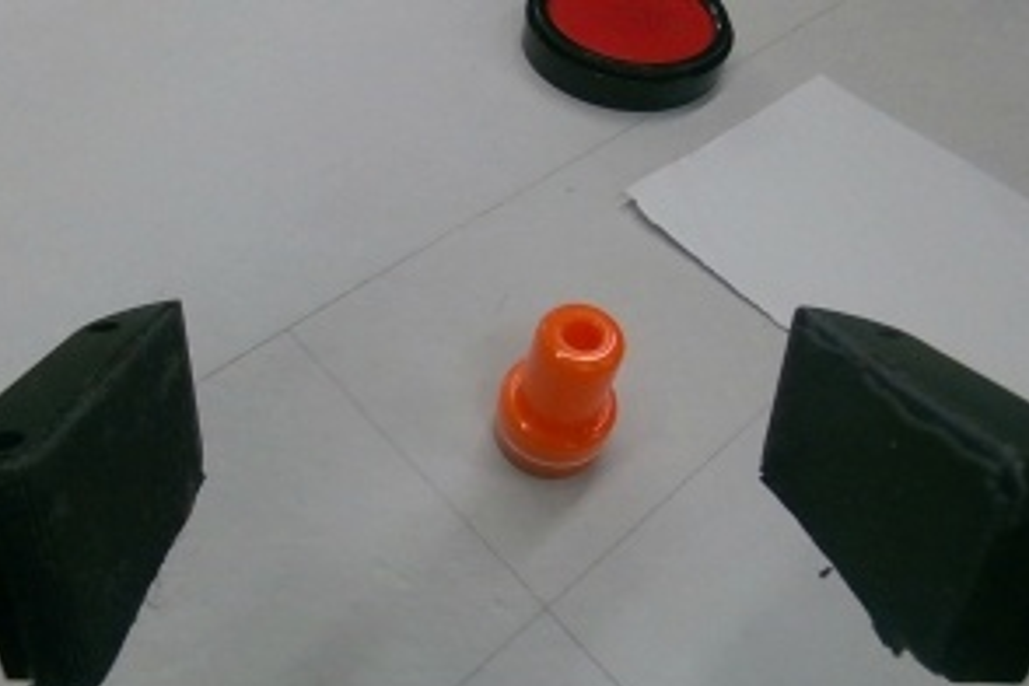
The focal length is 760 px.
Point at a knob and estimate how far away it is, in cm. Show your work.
Location: (565, 390)
Edges: (503, 381), (614, 397)
Span in pixels = √((614 - 503)² + (397 - 381)²) = 112 px
Actual span ≈ 2.4 cm
Distance from the camera = focal length × actual span / span in pixels = 760 × 2.4 / 112 = 16.3 cm
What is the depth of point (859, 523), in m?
0.087
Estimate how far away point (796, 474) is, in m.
0.098
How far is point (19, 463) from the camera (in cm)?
6.7
